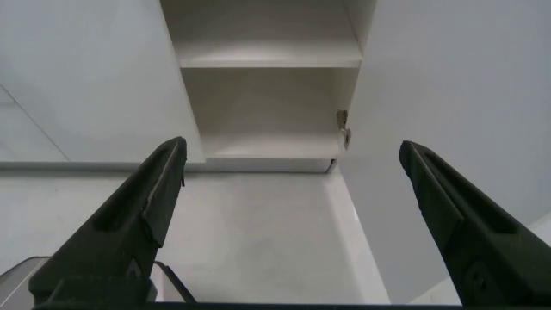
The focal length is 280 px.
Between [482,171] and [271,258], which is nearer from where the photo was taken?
[482,171]

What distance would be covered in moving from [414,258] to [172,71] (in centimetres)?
54.4

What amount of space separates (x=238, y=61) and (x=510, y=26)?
0.42m

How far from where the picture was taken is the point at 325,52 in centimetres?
57.3

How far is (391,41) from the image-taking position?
1.434 feet

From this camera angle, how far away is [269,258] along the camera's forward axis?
700 millimetres

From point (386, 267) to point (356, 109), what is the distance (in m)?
0.32

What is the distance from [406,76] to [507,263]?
1.286ft

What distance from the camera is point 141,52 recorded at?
0.52 m

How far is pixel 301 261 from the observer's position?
69.4cm

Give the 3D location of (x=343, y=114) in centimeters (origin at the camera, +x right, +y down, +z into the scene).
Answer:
(16.9, -9.8, 69.2)

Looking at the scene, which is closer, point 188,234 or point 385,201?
point 385,201

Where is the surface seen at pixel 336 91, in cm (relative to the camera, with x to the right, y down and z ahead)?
(17.6, -17.9, 79.9)

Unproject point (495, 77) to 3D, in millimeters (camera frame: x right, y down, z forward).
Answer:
(210, -73, 265)

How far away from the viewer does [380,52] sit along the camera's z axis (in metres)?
0.47

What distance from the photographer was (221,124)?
0.82 meters

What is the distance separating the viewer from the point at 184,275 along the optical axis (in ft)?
2.24

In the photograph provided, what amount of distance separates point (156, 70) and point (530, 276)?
0.60 m

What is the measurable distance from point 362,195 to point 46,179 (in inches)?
36.34

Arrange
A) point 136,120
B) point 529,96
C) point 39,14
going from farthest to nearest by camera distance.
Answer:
point 136,120
point 39,14
point 529,96

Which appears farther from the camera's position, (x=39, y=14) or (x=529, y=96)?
(x=39, y=14)

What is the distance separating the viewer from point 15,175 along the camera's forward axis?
866mm

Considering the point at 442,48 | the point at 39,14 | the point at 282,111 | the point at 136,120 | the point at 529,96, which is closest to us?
the point at 529,96
